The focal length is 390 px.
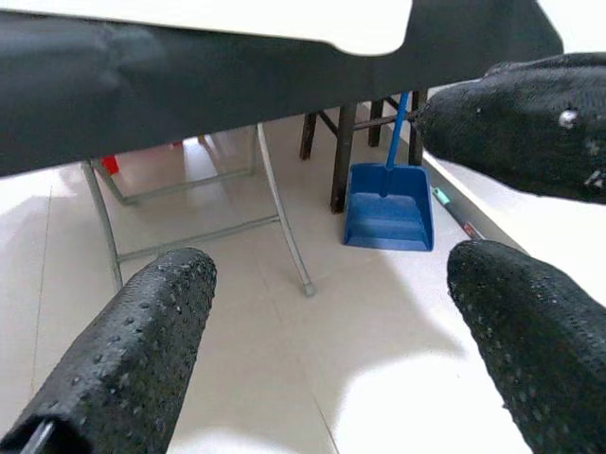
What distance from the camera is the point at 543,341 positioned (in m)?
0.067

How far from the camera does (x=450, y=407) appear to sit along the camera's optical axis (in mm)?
815

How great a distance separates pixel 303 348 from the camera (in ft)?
2.939

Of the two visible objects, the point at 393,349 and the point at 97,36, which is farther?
the point at 393,349

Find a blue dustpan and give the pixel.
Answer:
(388, 213)

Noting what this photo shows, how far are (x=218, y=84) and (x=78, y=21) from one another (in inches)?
5.21

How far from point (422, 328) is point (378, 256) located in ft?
0.776

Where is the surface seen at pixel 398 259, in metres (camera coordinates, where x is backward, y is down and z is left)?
(-1.072, 0.095, -0.255)

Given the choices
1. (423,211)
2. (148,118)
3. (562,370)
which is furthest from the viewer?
(423,211)

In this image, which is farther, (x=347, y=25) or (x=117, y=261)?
(x=117, y=261)

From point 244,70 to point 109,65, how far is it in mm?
123

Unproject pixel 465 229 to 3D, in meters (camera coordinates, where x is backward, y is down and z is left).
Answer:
(-1.150, 0.011, -0.476)

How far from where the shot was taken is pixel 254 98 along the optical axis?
40.5 cm

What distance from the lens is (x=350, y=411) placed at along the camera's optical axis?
807 millimetres

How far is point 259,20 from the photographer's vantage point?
31.7 cm

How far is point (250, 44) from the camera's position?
367 mm

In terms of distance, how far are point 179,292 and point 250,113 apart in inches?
14.35

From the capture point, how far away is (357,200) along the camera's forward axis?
3.858 feet
